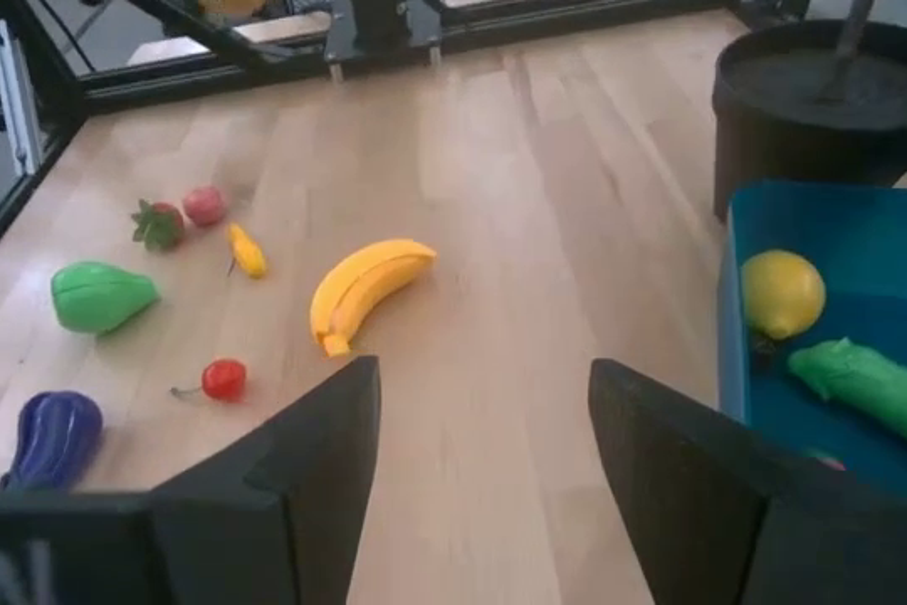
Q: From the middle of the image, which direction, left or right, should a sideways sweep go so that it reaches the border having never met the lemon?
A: left
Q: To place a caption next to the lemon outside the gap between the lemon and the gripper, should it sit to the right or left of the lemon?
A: right
